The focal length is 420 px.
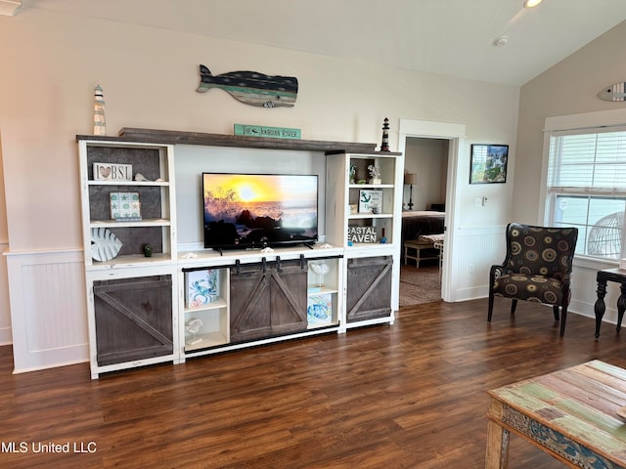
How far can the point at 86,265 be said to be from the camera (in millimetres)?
3111

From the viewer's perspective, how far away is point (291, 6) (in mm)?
3459

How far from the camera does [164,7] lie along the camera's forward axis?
3264 millimetres

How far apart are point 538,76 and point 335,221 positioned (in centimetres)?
332

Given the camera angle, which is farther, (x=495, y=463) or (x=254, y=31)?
(x=254, y=31)

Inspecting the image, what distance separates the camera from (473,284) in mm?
5492

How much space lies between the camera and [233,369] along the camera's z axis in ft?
11.0

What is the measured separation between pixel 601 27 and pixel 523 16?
3.66 feet

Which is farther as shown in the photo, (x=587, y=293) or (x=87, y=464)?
(x=587, y=293)

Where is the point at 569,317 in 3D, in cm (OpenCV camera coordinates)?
(292, 94, 479)

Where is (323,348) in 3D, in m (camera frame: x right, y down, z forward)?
(0.09, 1.03, 3.82)

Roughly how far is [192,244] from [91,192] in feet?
3.00

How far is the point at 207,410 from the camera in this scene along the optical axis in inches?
108

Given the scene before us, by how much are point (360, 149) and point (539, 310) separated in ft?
9.79

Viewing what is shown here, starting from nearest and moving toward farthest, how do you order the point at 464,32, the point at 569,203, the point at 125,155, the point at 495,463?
the point at 495,463 → the point at 125,155 → the point at 464,32 → the point at 569,203

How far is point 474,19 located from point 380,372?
3356mm

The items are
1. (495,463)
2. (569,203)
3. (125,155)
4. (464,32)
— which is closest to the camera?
(495,463)

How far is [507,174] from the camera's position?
5.56 m

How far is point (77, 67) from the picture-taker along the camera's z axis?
128 inches

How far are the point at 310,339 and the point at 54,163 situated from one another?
2632mm

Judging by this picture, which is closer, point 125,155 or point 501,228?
point 125,155

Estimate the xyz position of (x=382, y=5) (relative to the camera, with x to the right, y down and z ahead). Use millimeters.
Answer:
(602, -1974, 3621)

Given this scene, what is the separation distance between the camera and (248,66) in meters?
3.83
